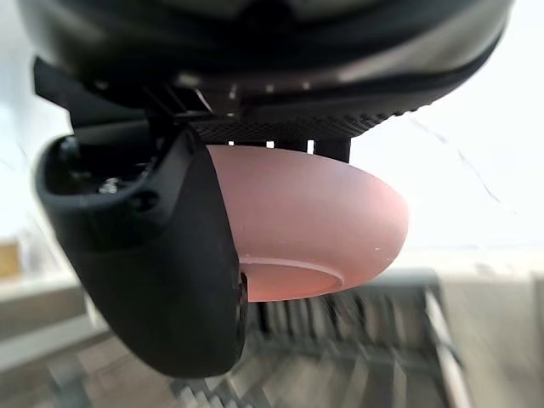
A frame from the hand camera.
Between the spot at <248, 190> and the spot at <495, 255>, the one that lies farther from the camera is the spot at <495, 255>.
From where the picture was taken, the spot at <363, 253> is about 9.1cm away.
Looking through the camera, the spot at <291, 253> is about 8.3cm away.
Between the spot at <495, 338> and the spot at <85, 91>, the greater distance from the camera belongs to the spot at <495, 338>.
The distance between the camera and the spot at <185, 352> comes out to 6.5cm.
The distance separating the spot at <248, 190> and the spot at <495, 255> is roughly 18.2cm.
distance from the spot at <363, 253> to the spot at <185, 352> is roughly 6.3cm
